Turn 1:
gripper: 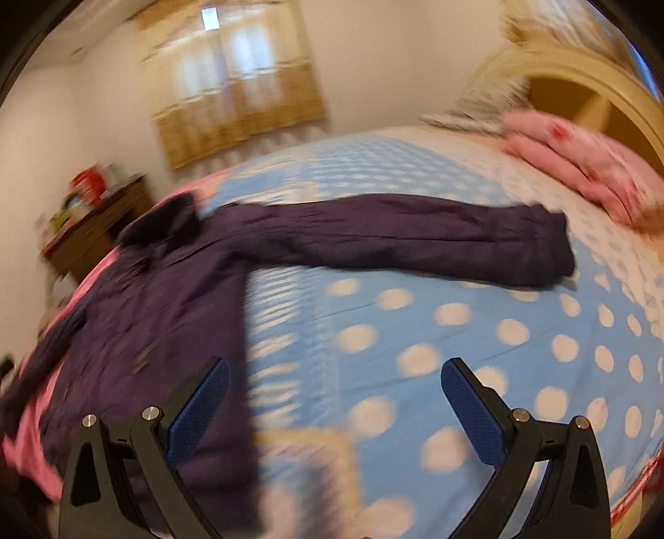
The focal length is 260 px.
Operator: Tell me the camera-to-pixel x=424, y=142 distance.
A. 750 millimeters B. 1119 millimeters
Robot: A
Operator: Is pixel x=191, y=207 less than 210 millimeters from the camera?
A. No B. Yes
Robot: A
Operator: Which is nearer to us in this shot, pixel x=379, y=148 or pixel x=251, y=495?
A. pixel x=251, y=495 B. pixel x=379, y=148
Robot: A
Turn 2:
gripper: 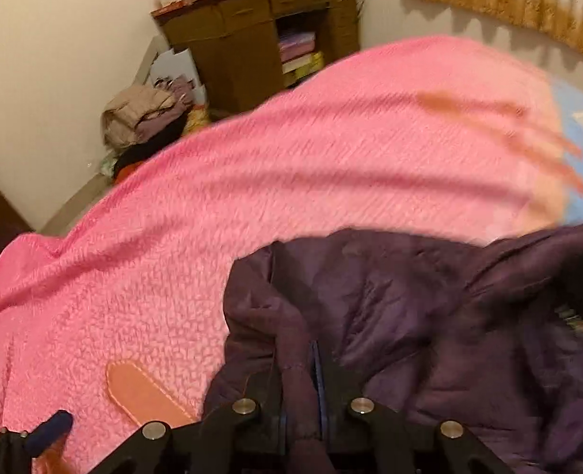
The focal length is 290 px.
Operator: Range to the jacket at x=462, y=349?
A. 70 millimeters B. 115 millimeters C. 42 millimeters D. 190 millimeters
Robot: B
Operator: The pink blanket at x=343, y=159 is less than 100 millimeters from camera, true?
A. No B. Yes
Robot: A
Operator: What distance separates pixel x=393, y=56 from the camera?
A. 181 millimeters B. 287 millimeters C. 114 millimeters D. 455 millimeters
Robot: D
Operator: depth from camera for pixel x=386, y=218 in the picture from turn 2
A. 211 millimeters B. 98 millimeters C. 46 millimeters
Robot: A
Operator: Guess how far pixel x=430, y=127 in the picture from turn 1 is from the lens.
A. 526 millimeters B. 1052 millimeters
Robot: B
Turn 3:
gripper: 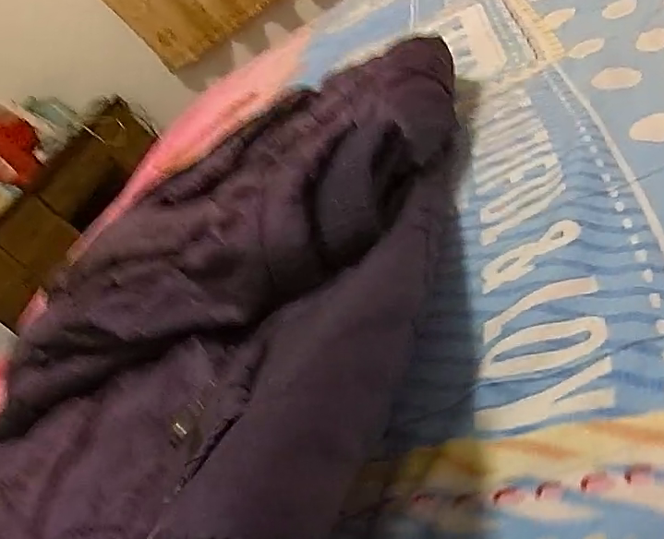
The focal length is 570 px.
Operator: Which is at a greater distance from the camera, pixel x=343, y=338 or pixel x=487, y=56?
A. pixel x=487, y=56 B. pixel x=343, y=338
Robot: A
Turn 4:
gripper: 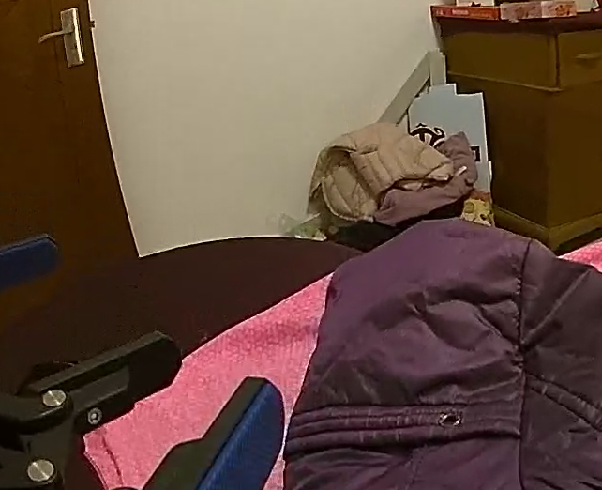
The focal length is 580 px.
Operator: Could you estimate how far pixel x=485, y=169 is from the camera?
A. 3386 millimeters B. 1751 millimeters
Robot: B
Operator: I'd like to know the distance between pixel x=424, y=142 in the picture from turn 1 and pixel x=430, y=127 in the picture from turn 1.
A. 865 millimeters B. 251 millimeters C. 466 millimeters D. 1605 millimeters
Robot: C
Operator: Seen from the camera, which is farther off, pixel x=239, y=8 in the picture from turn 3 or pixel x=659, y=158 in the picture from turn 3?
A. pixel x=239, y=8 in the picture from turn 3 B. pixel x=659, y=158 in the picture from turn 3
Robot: A
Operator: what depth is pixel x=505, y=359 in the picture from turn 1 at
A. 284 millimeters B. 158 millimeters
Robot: B
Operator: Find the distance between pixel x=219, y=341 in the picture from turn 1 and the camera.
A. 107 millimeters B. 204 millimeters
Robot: B
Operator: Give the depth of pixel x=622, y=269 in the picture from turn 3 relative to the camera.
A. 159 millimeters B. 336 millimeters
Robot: A
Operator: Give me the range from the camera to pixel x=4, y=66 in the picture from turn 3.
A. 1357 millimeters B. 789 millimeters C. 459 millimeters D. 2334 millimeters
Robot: D
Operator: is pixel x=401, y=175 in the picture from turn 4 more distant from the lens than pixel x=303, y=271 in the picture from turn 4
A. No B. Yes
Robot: B
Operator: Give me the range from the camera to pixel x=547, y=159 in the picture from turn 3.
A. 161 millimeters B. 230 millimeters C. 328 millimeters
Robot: B
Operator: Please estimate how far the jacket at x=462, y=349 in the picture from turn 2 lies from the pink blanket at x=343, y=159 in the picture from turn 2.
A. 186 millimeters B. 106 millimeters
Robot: A
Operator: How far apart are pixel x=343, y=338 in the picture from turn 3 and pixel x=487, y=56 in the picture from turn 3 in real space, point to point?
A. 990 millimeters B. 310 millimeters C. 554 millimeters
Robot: B
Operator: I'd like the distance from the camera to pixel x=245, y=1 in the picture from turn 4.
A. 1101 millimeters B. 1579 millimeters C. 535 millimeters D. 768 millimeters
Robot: B
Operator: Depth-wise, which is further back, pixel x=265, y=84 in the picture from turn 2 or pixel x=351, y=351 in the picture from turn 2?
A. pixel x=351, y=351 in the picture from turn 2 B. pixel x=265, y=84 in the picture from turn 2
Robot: B
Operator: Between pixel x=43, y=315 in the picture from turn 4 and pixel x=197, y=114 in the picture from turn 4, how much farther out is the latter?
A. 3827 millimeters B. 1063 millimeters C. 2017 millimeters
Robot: B
